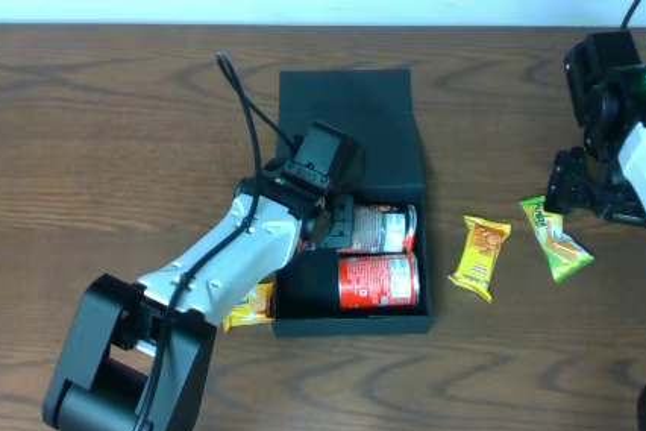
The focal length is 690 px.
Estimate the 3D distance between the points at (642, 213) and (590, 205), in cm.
4.9
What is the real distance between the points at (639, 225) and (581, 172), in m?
0.08
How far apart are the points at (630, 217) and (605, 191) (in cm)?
5.5
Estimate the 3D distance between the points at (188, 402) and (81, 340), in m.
0.09
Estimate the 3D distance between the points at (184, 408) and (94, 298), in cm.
9.8
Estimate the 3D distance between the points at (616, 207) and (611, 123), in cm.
16.3
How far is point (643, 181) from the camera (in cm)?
52.8
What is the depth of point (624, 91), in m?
0.53
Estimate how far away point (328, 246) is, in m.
0.82
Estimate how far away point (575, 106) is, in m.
0.64
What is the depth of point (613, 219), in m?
0.70
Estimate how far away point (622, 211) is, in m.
0.69
